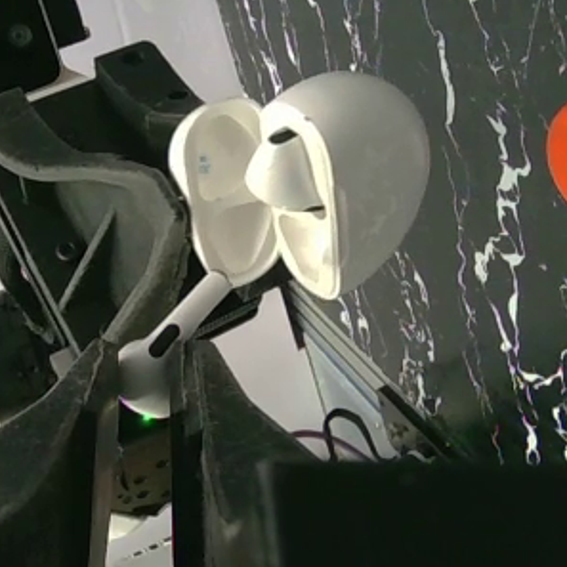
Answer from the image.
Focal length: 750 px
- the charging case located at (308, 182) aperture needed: 0.05 metres.
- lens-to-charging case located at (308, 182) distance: 0.14 metres.
